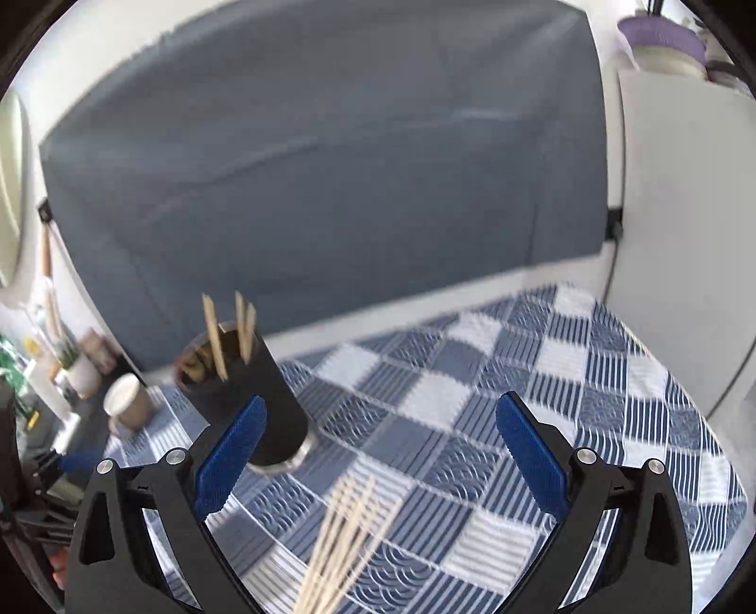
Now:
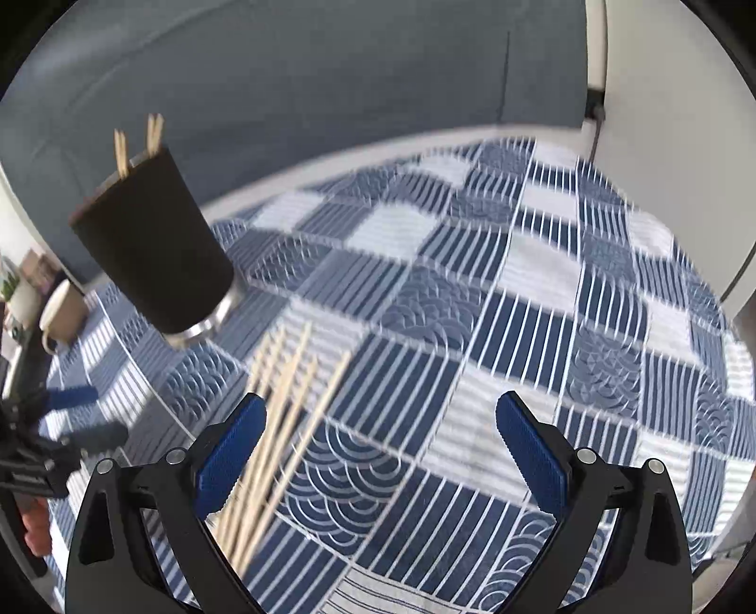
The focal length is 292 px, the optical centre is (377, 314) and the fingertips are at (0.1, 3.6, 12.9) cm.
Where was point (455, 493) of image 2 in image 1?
[462, 585]
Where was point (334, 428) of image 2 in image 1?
[388, 546]
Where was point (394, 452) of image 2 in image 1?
[426, 561]
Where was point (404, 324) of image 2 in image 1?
[439, 480]
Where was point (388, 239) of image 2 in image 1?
[431, 408]
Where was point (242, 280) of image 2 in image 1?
[315, 429]
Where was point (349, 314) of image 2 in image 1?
[402, 471]
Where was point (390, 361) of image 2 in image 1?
[427, 505]
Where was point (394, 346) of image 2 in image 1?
[430, 495]
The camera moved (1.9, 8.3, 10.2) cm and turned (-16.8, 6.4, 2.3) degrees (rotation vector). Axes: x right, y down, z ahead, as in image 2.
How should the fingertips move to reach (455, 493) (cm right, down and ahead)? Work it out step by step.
Same point in image 1: (462, 585)
Lens distortion: too large to triangulate
Depth by eye ≈ 14.3 cm
Right of the camera ≈ 4.6 cm
Down from the camera ≈ 10.5 cm
Offset = (right, down, depth) - fingertips = (4.6, 10.5, 14.3) - (0.1, 3.6, 12.9) = (4.5, 6.9, 1.4) cm
Would the fingertips close on that exact spot? no
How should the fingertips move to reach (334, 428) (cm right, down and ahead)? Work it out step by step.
Same point in image 1: (388, 546)
Lens distortion: too large to triangulate
Depth by eye ≈ 17.8 cm
Right of the camera ≈ -2.8 cm
Down from the camera ≈ 7.4 cm
Offset = (right, down, depth) - fingertips = (-2.8, 7.4, 17.8) - (0.1, 3.6, 12.9) = (-2.9, 3.8, 4.9) cm
Would the fingertips close on that exact spot? no
